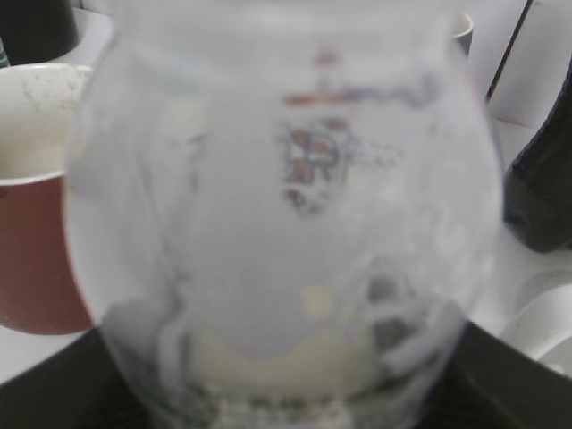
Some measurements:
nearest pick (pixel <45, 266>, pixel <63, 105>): Pixel <45, 266>
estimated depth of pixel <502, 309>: 8.3 inches
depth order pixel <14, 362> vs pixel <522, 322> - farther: Pixel <14, 362>
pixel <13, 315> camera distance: 6.4 inches
